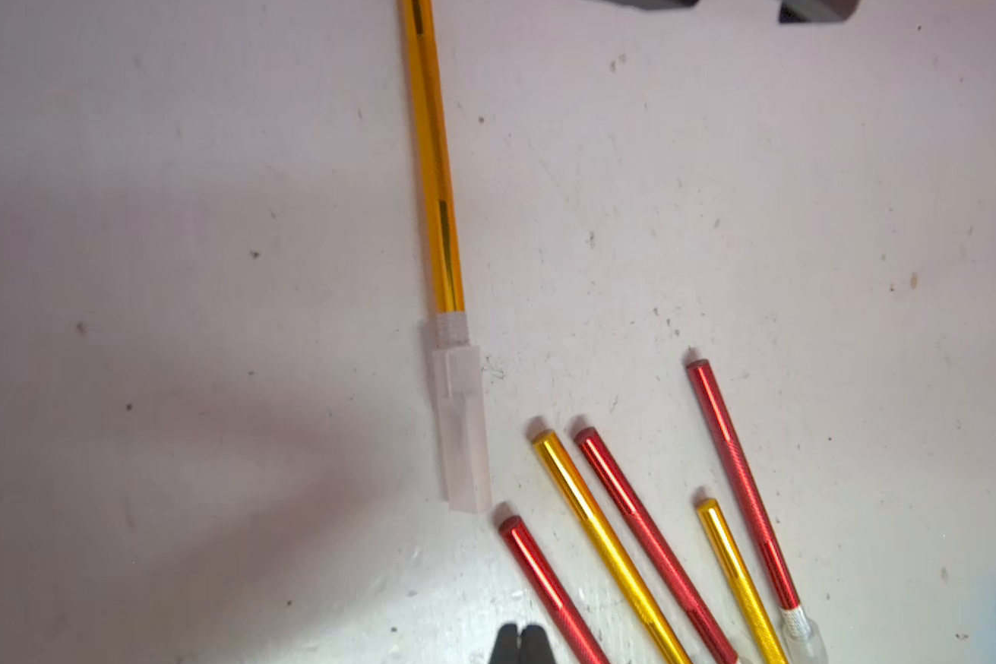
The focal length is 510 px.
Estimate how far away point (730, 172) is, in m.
0.19
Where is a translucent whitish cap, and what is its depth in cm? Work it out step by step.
Pixel: (456, 361)
Opposite edges: (452, 312), (467, 511)
Apparent size = √((467 - 452)² + (511 - 312)²) = 200 px
Physical size ≈ 5.1 cm
Depth = focal length · physical size / apparent size = 510 · 5.1 / 200 = 13.0 cm
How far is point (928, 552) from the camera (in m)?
0.24
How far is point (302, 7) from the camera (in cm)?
12.5
